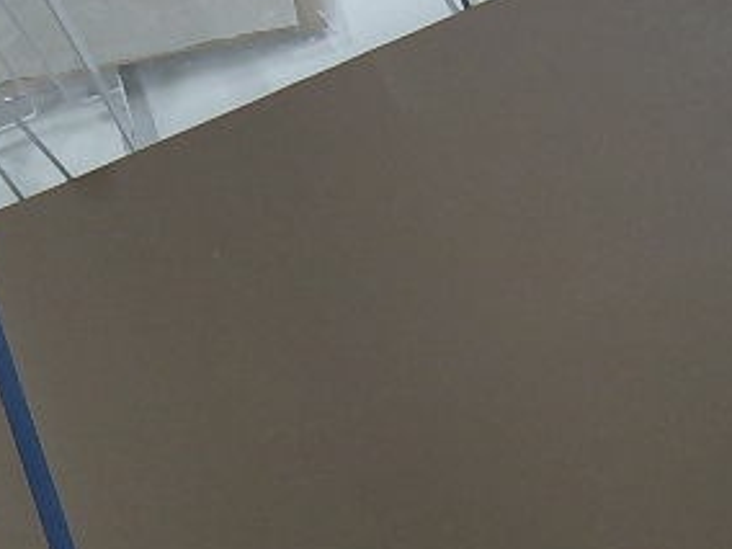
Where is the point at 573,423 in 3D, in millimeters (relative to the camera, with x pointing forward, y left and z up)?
(490, -86, -62)

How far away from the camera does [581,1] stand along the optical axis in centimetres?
57.7

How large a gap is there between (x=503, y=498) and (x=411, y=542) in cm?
4.2

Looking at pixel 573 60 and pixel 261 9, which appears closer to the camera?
pixel 573 60

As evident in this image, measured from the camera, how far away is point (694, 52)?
0.558 m

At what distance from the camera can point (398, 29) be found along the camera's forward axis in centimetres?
70.6

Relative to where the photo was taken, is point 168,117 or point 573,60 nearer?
point 573,60

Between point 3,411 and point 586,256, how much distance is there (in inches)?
10.35

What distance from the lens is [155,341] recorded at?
529 millimetres

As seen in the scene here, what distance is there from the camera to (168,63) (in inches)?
27.83

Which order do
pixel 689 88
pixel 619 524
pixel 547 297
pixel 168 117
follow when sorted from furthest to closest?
pixel 168 117 → pixel 689 88 → pixel 547 297 → pixel 619 524

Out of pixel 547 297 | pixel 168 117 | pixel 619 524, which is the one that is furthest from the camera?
pixel 168 117

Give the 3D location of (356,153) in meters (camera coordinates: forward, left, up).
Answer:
(0.557, 0.004, 0.055)

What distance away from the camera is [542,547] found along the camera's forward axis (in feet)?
1.541

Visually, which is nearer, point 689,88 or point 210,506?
point 210,506

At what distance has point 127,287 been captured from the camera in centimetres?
54.3

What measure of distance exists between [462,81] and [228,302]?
15.0 centimetres

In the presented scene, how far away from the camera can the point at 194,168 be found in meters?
0.564

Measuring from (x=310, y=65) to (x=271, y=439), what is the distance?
26.9cm

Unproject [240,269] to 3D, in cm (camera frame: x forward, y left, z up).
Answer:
(54.0, 5.6, 0.2)

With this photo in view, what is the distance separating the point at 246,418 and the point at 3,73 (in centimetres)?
28.3

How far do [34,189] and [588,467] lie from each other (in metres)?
0.354

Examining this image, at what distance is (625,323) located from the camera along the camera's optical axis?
0.506m
